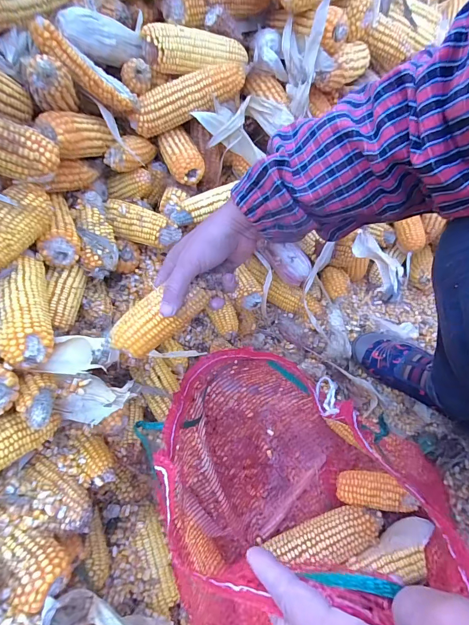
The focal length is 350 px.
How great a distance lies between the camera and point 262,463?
0.532m

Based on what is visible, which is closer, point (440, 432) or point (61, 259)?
point (61, 259)

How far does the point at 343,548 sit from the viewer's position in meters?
0.457

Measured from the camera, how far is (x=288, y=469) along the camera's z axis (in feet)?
1.762

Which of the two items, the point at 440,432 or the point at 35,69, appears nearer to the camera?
the point at 35,69

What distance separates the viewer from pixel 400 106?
0.275 m

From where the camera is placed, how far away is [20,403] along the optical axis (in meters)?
0.344

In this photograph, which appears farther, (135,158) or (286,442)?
(286,442)

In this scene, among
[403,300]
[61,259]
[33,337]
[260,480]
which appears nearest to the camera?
[33,337]

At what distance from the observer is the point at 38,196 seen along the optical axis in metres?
0.383

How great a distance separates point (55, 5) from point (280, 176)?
14.16 inches

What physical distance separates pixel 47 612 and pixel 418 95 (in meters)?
0.518

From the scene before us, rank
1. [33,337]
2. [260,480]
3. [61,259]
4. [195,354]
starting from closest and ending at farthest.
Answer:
[33,337] → [61,259] → [195,354] → [260,480]

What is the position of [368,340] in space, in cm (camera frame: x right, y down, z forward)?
(23.5, 4.8, 61.5)

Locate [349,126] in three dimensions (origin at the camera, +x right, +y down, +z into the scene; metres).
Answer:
(0.094, -0.152, 0.287)

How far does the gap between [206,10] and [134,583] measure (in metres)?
0.739

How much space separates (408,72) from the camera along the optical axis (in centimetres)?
26.2

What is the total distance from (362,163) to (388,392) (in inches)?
16.91

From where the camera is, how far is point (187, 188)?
516 mm

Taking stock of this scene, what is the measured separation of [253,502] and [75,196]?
1.686 feet

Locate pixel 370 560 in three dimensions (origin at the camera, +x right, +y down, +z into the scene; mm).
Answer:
(177, 320, 455)

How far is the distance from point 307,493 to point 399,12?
2.462 ft

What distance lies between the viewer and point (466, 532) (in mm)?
487
